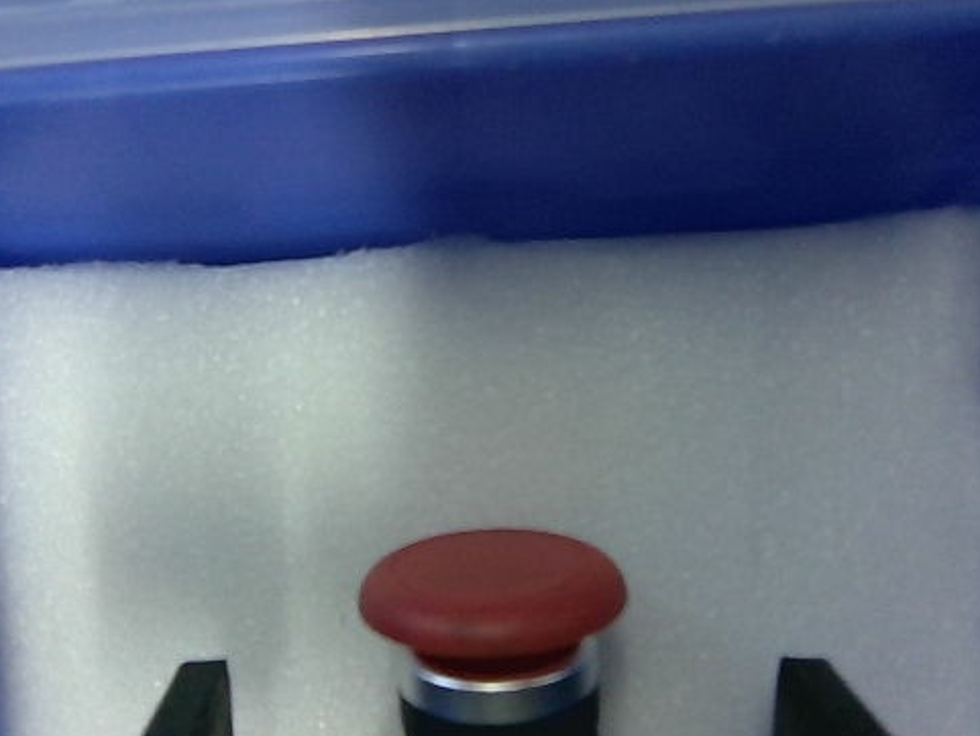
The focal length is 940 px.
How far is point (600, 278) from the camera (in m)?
0.156
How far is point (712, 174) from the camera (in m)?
0.145
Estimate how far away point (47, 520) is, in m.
0.159
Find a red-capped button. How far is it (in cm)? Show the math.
Position in the image: (485, 604)
Opposite edges: (359, 603), (624, 603)
Apparent size = 624 - 359 = 265 px
Actual size ≈ 3.7 cm
Distance = focal length * actual size / apparent size = 940 * 3.7 / 265 = 13.1 cm
